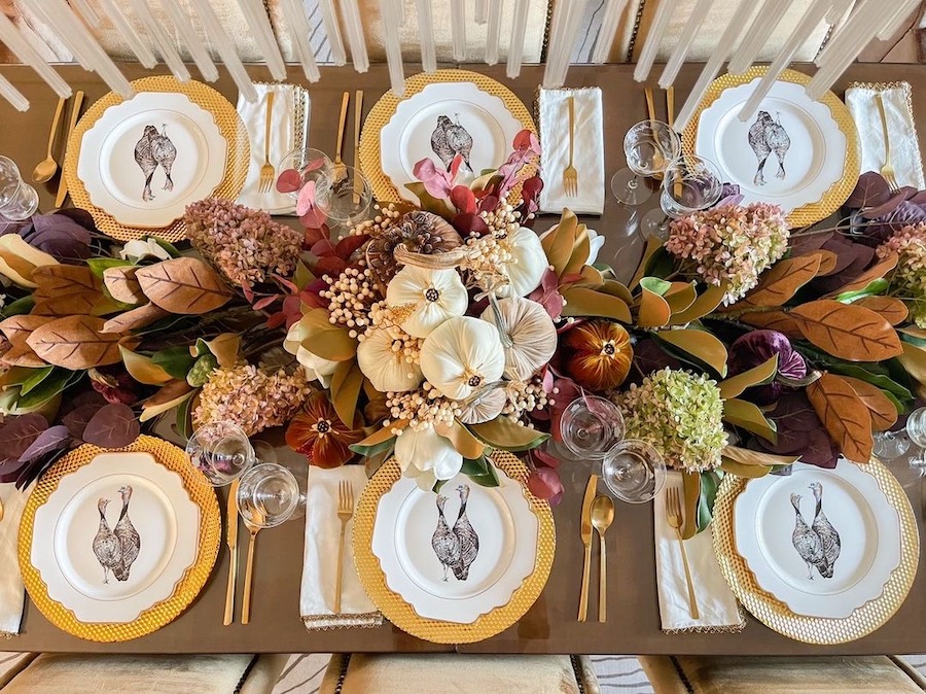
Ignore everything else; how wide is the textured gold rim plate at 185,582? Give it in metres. 0.33
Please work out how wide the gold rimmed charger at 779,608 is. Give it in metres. 0.31
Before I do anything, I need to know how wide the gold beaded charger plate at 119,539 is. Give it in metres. 0.34
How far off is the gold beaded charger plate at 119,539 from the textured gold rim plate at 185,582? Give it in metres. 0.13
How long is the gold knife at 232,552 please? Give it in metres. 0.23
